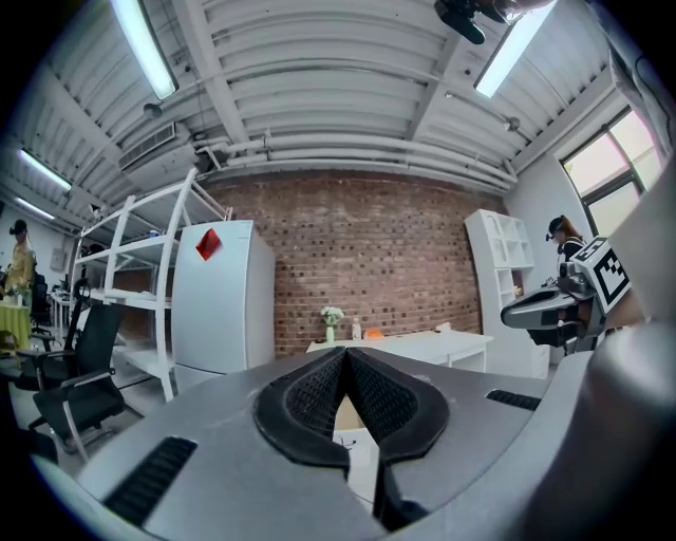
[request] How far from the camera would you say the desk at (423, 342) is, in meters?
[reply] ~1.00m.
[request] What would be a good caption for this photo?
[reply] Gripper's view of a brick-walled room
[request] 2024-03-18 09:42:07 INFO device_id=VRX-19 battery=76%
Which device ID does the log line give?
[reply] The device ID in the log line is VRX-19.
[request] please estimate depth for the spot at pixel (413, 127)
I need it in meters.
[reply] ~1.28m.
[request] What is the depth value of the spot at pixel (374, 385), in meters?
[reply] ~0.08m.
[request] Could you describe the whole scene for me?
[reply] A gripper's black textured fingers fill the lower middle of a fisheye view of an indoor room. Behind them are a brick wall, a white fridge with a red decoration, a white table with a vase of flowers, and white shelves on both sides. Bright strip lights and pipes run across the white ceiling, and people can be seen near the left and right edges.
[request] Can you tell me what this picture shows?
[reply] It is a wide fisheye view from a gripper with black fingers, looking out over a room with a brick wall, a white fridge and white shelving.
